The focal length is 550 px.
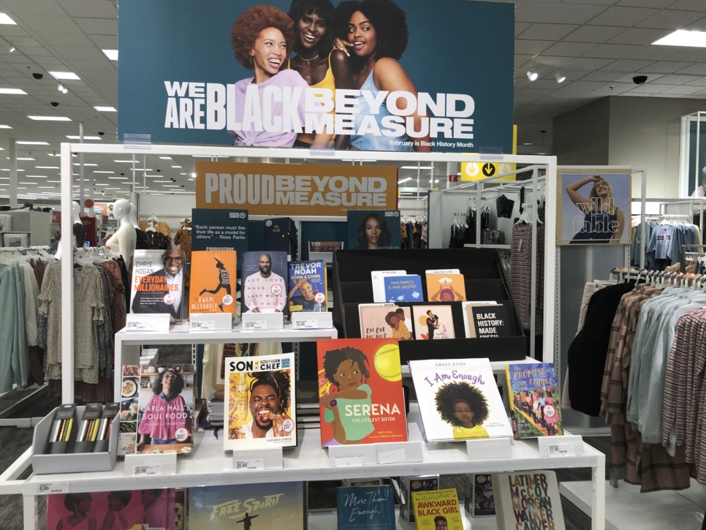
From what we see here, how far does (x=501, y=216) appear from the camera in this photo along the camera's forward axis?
549cm

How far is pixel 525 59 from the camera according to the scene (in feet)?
24.5

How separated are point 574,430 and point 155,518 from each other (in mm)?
3605

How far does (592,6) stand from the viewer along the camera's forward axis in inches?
226

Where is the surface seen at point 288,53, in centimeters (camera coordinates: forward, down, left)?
(217, -83, 25)

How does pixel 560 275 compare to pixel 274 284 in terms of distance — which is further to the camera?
pixel 560 275

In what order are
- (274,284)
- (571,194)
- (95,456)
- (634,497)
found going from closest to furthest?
(95,456) → (274,284) → (634,497) → (571,194)

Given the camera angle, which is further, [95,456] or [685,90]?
[685,90]

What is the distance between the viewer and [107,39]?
266 inches

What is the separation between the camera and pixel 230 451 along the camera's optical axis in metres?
1.73

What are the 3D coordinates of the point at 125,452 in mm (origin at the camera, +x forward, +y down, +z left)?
(1655, 562, 684)

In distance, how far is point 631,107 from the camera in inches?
361

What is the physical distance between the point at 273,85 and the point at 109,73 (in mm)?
7352

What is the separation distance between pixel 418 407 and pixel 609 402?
144 cm

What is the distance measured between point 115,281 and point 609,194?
3.91m

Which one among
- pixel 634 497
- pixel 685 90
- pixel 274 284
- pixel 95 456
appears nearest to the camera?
pixel 95 456

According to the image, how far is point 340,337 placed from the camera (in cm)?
213

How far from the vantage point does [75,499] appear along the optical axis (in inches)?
69.1

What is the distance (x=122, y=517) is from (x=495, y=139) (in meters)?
1.95

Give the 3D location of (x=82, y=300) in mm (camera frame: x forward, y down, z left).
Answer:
(4073, 260, 2000)

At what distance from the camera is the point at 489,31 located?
227cm

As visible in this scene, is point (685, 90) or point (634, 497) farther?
point (685, 90)

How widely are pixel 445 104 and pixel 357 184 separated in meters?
1.19
